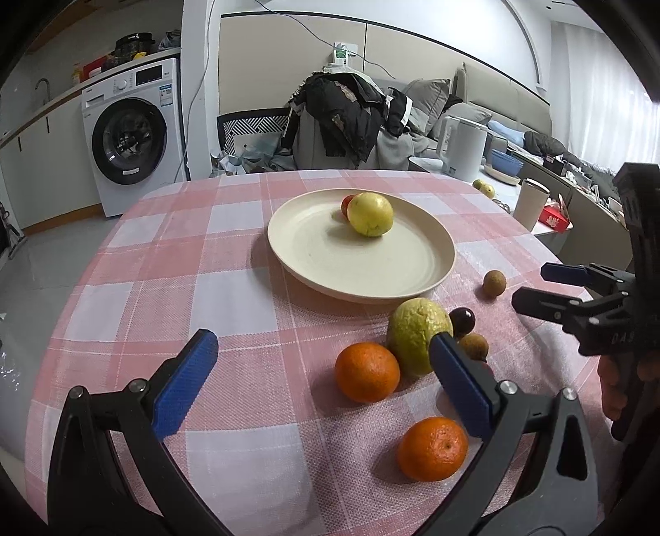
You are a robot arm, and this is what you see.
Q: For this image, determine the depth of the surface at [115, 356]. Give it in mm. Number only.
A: 158
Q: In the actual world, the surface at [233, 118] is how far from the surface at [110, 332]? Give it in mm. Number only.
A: 1823
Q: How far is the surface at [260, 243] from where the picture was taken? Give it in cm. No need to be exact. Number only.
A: 31
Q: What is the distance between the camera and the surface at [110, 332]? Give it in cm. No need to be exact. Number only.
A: 18
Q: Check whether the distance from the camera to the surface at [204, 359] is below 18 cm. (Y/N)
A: Y
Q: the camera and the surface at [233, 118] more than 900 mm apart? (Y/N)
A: Y
